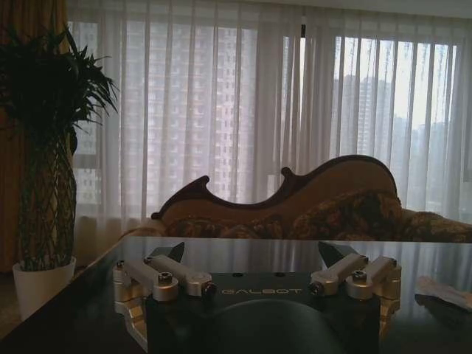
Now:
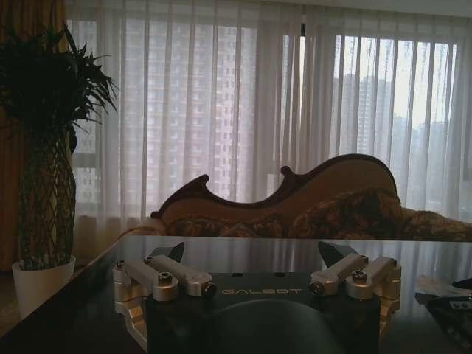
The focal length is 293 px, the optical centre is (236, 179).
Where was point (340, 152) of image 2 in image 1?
[340, 153]
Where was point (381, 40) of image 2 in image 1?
[381, 42]
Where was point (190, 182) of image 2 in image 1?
[191, 183]
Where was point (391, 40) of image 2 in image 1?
[392, 42]
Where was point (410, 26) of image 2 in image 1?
[410, 28]
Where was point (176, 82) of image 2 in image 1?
[177, 83]
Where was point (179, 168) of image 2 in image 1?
[179, 169]
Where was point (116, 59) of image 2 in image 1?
[117, 60]
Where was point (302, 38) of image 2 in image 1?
[303, 39]
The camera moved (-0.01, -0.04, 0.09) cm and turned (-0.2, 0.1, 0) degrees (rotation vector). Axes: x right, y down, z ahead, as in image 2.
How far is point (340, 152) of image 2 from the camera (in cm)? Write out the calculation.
Match in image 1: (340, 153)
Lens distortion: small
Without the rotation = (340, 153) rotated by (0.2, -0.1, 0) degrees = (339, 152)
Parallax in x = 339 - 340 = -1 px, too small to triangulate
Estimated depth ≈ 258.4 cm
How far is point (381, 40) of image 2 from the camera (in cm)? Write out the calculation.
Match in image 1: (381, 42)
Lens distortion: small
Without the rotation = (381, 42) rotated by (0.2, -0.1, 0) degrees = (381, 41)
Parallax in y = 41 - 40 = 1 px, too small to triangulate
Estimated depth ≈ 259.7 cm
